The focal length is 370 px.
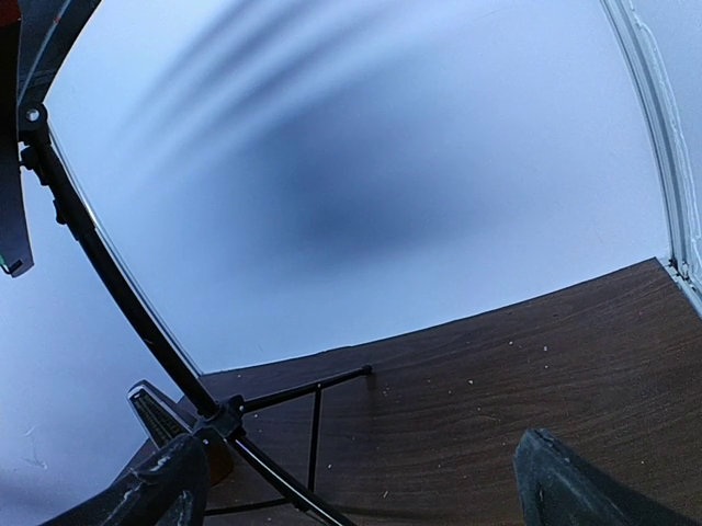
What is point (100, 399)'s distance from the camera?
733 millimetres

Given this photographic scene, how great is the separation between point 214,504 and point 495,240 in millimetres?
606

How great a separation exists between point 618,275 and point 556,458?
550 mm

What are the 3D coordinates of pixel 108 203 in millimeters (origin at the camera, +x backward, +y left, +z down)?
(-823, 651, -150)

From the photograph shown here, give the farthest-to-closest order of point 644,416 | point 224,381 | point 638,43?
point 224,381, point 638,43, point 644,416

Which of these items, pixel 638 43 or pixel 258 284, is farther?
pixel 258 284

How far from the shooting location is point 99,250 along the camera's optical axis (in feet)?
0.871

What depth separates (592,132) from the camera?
43.2cm

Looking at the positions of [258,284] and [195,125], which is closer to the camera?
[195,125]

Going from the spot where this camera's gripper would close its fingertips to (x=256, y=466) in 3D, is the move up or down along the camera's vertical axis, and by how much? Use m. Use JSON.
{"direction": "down", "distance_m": 0.126}

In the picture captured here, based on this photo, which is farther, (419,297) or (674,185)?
(419,297)

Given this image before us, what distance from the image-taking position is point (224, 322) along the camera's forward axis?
33.52 inches

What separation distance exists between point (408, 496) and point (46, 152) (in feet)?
1.613

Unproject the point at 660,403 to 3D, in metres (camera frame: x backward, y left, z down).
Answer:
(-0.276, -0.315, 0.148)

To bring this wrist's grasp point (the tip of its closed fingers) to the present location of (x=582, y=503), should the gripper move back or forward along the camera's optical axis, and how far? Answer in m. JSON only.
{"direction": "back", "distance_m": 0.036}

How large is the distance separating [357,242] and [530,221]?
288 mm

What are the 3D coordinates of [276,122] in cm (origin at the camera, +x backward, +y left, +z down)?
(-58.5, 13.2, -23.1)

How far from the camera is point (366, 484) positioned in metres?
0.398

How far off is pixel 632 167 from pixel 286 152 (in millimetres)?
550

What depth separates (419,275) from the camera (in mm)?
624

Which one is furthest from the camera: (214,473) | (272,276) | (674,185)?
(272,276)

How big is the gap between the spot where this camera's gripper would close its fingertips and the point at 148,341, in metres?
0.272

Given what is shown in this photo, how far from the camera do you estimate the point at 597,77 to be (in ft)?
1.300

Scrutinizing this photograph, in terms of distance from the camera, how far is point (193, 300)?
2.813 ft

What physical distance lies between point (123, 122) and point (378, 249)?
638 mm

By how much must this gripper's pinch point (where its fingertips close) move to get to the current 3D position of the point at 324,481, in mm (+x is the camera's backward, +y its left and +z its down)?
(-340, 44, 237)

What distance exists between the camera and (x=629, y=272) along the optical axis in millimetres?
473
